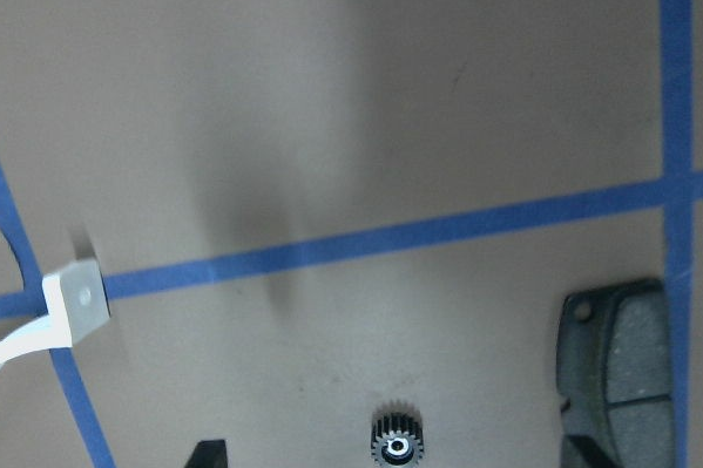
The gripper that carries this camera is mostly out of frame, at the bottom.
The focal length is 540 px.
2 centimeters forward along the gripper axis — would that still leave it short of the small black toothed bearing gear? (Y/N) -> Y.
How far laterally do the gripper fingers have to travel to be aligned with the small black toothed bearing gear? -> 0.6 centimeters to the right.
